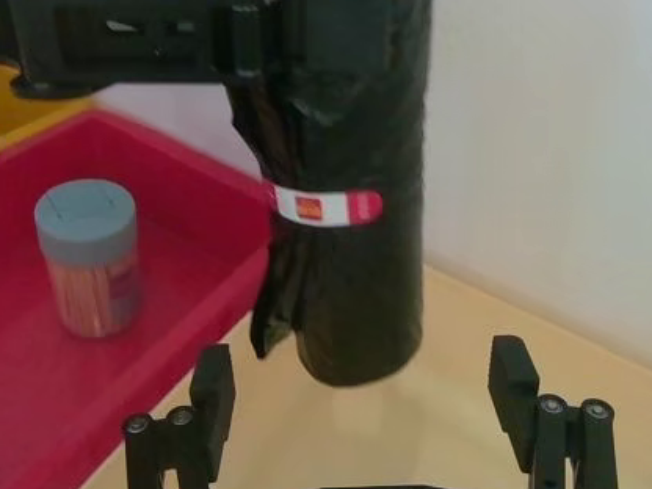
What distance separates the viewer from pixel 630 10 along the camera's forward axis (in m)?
0.233

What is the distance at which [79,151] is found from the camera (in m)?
0.396

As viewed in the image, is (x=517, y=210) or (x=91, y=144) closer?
(x=517, y=210)

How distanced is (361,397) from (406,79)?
0.243 metres

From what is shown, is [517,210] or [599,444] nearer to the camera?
[599,444]

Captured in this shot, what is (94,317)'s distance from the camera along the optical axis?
0.333 metres

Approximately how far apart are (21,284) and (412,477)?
9.81 inches

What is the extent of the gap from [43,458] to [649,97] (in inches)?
10.87

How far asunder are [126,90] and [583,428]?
350 millimetres

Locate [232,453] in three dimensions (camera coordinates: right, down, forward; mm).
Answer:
(-47, 107, 317)

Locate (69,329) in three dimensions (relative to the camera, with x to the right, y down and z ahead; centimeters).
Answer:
(-14.2, 4.7, 34.4)

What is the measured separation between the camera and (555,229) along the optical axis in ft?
0.985

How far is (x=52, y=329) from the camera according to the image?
0.348m

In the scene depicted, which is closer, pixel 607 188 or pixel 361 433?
pixel 607 188

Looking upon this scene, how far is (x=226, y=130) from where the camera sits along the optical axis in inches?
14.79

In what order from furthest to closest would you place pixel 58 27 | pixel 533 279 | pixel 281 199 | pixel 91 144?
pixel 91 144, pixel 533 279, pixel 281 199, pixel 58 27

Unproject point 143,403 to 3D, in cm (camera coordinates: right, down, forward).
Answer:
(-7.7, 6.7, 26.4)

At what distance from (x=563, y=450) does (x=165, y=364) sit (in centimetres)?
18.0

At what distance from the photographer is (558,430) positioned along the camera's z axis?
144 mm

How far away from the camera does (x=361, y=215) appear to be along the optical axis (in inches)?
6.22

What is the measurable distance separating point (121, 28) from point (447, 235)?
24.6 centimetres

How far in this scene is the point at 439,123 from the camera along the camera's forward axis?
0.303 metres

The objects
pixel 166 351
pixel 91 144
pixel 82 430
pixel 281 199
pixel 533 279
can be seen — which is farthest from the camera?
pixel 91 144
